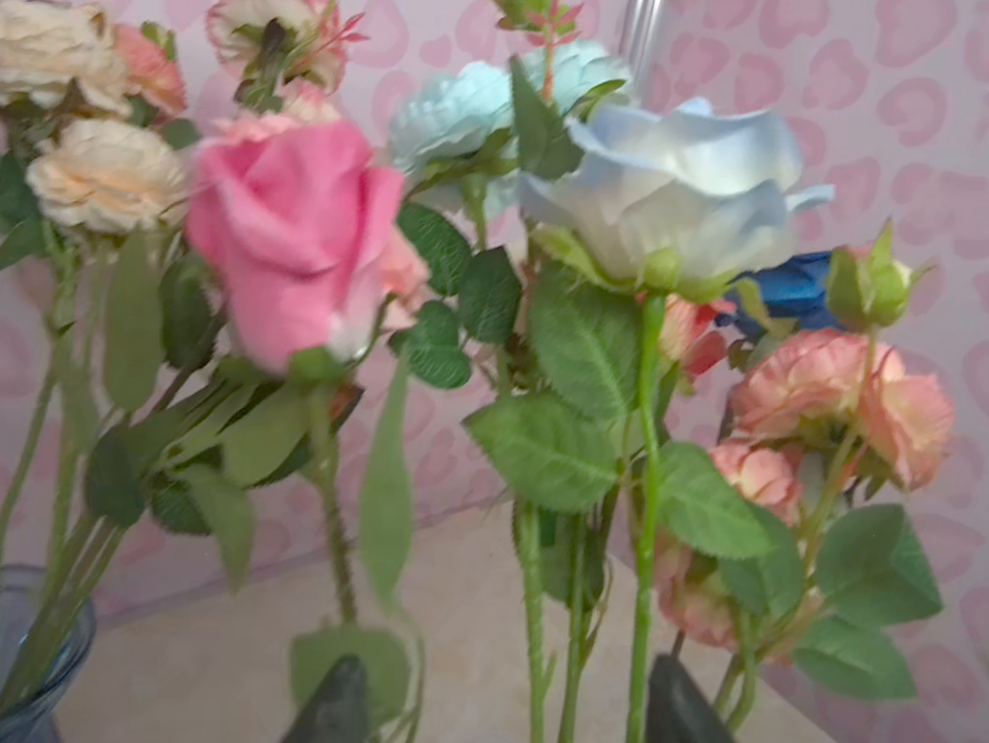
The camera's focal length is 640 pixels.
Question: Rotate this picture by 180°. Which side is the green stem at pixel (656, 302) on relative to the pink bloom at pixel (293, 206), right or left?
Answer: left

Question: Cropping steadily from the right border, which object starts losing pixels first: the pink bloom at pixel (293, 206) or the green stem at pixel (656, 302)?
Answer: the green stem

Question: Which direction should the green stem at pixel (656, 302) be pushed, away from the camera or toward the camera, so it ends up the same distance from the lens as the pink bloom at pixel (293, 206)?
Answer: toward the camera

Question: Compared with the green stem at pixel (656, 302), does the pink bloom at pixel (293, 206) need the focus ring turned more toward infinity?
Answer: no

